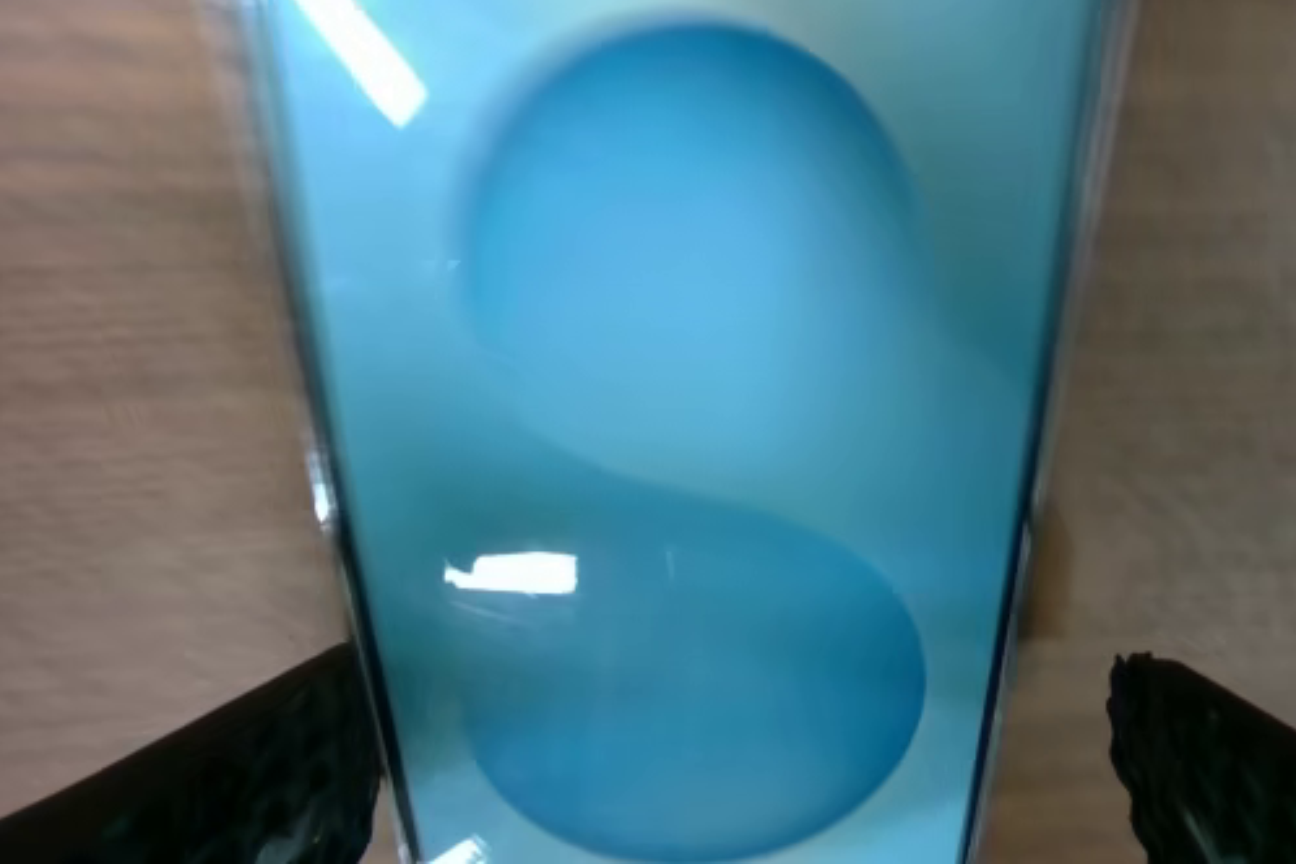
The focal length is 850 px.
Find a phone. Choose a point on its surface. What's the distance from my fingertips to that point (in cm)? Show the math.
Where the fingertips would meet: at (760, 696), depth: about 9.5 cm
Phone: at (683, 160), depth: about 7.7 cm
Ahead = object depth - fingertip depth = 7.7 - 9.5 = -1.8 cm
Right of the fingertips: about -0.7 cm
Down from the fingertips: about -5.5 cm
Straight-line distance = sqrt(ahead^2 + right^2 + down^2) = sqrt((-1.8)^2 + (-0.7)^2 + (-5.5)^2) = 5.8 cm
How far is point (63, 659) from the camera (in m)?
0.092
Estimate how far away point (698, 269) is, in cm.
8.1
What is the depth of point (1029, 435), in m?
0.095
